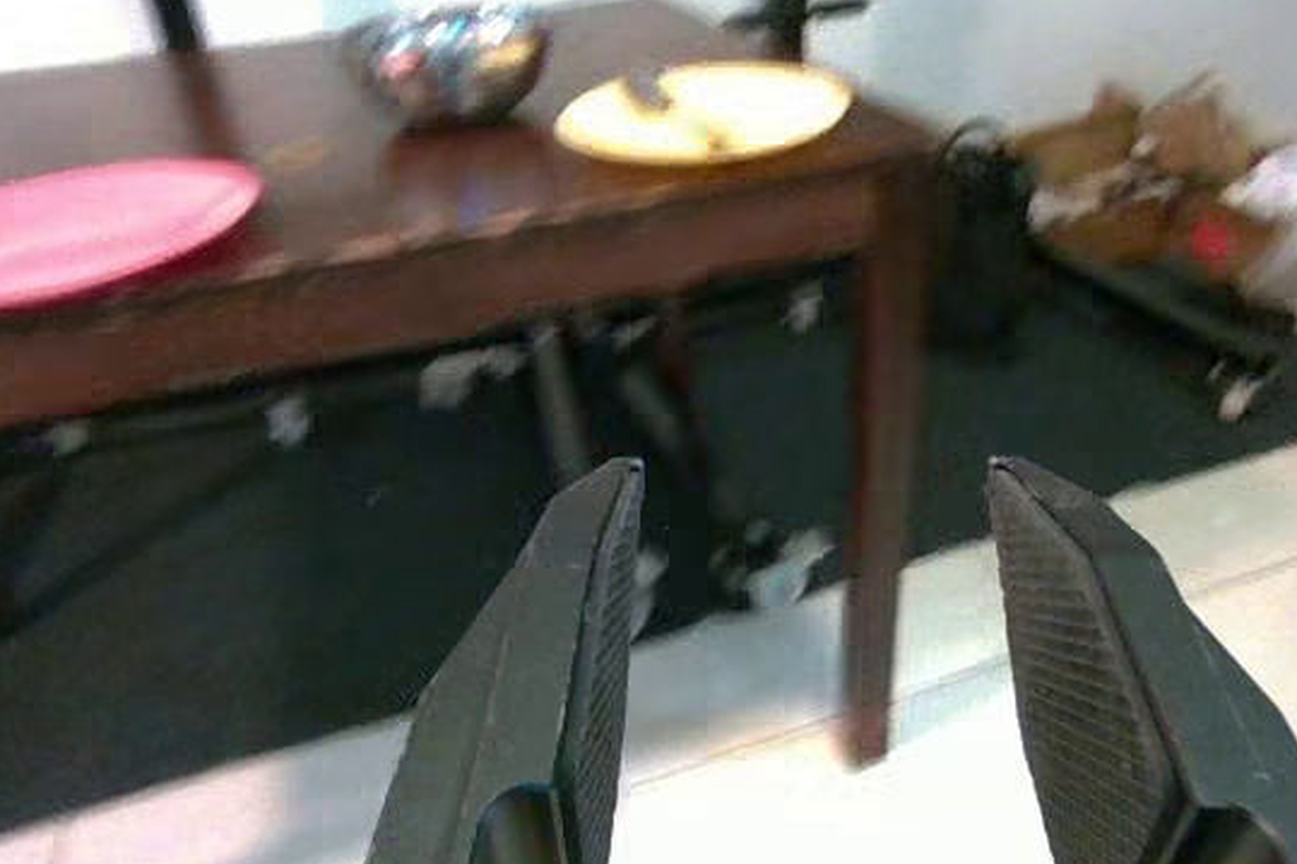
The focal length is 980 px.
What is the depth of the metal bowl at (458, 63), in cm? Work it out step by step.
Actual span ~ 14.3 cm
Edge pixels: (351, 69), (543, 60)
Span in pixels = sqrt((543 - 351)**2 + (69 - 60)**2) = 192 px
Depth = focal length * actual span / span in pixels = 980 * 14.3 / 192 = 73.0 cm
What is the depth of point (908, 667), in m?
1.033
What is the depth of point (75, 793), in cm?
95.8
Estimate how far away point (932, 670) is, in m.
1.029
